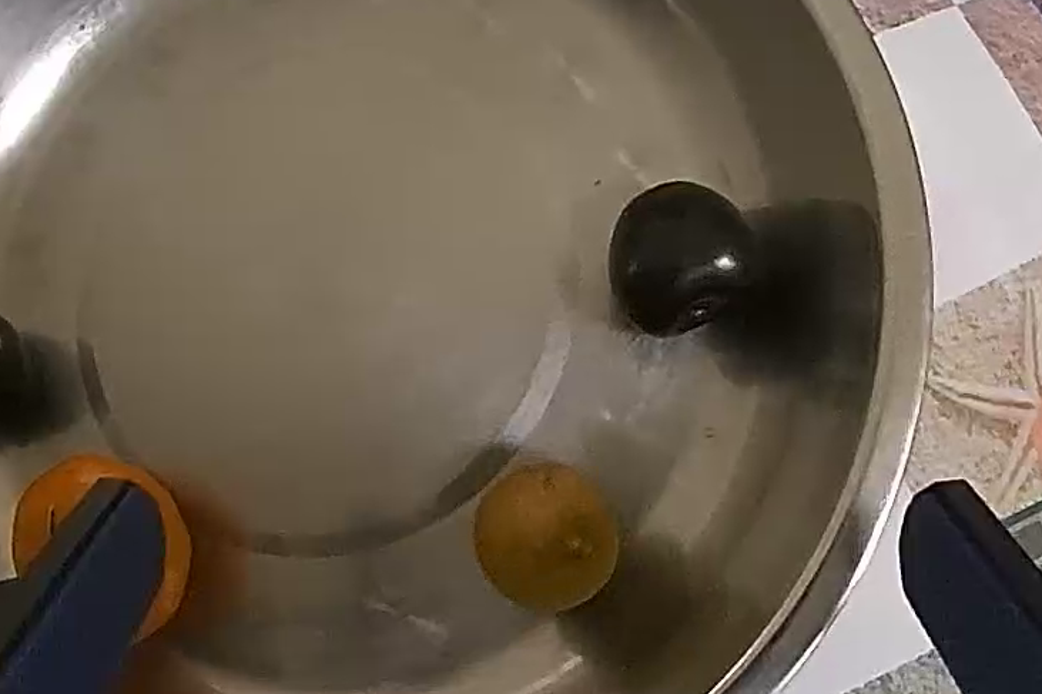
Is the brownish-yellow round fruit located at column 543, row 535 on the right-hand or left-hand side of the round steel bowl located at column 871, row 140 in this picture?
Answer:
left
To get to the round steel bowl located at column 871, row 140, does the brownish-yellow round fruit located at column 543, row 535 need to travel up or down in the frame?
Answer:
up
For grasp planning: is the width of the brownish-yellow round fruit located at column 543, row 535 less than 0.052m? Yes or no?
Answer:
yes
